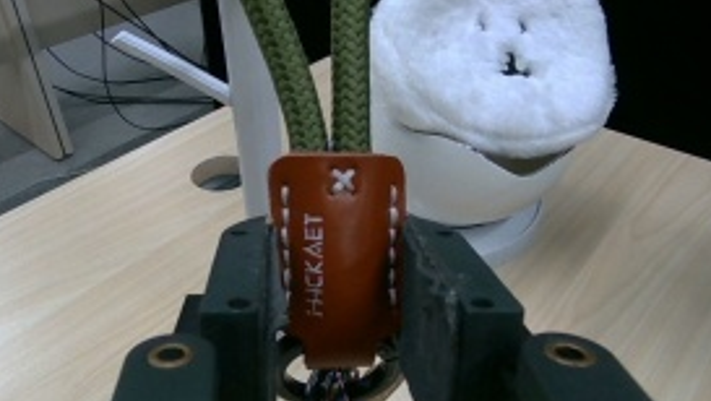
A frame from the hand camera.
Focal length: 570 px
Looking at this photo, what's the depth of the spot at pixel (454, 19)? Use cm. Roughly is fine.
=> 31 cm
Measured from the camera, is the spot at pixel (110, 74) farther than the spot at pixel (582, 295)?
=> Yep
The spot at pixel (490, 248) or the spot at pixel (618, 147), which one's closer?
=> The spot at pixel (490, 248)
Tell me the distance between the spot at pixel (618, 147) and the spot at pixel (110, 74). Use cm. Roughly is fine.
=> 193 cm
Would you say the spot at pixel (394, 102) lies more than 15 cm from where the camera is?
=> Yep
